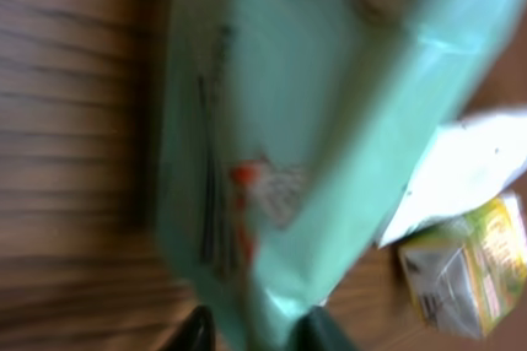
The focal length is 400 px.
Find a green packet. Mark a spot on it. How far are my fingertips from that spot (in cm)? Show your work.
Where the fingertips would meet: at (256, 328), depth ≈ 9.5 cm
Green packet: at (469, 258), depth ≈ 21.4 cm
Forward = object depth - fingertip depth = 21.4 - 9.5 = 11.9 cm
Right of the fingertips ≈ 11.5 cm
Down from the fingertips ≈ 0.6 cm
Total distance = √(forward² + right² + down²) = √(11.9² + 11.5² + 0.6²) = 16.6 cm
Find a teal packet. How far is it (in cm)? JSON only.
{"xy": [313, 90], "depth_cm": 9.5}
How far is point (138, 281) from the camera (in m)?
0.128
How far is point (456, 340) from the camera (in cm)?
35.1
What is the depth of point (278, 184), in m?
0.092
